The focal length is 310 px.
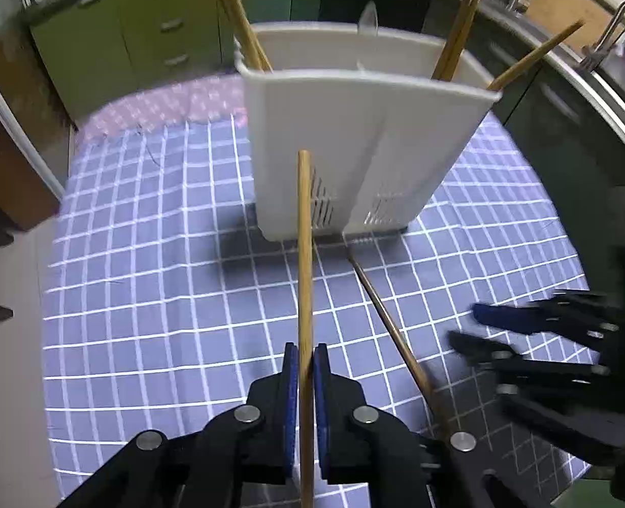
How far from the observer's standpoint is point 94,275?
0.23 metres

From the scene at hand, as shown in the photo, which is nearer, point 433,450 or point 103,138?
point 433,450

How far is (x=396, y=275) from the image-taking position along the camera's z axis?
10.22 inches

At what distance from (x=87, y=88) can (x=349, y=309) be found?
1.70 metres

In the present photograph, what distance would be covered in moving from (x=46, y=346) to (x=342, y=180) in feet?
0.94

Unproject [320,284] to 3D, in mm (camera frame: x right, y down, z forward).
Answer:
(6, 24, 249)

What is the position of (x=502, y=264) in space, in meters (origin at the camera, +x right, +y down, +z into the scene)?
(0.195, 0.008, 0.279)

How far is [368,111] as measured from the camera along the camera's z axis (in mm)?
144

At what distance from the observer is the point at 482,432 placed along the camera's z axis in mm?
203

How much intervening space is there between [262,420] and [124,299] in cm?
20.7

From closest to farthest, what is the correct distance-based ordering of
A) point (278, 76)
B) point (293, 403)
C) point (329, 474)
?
point (329, 474), point (293, 403), point (278, 76)

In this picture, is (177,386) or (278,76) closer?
(278,76)

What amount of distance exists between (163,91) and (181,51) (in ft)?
4.34

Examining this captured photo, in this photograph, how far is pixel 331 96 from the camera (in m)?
0.13

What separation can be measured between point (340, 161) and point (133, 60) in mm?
1616

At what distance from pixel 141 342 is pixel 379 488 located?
0.22 m

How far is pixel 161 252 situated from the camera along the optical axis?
9.74 inches

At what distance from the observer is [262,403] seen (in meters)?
0.09

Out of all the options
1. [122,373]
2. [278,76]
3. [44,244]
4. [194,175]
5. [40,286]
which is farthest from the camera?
[44,244]

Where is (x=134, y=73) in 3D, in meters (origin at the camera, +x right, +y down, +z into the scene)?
(-0.899, -0.950, 1.221)

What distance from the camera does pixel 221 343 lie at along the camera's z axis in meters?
0.22

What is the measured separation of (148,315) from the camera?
0.22m

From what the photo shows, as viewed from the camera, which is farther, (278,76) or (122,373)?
(122,373)
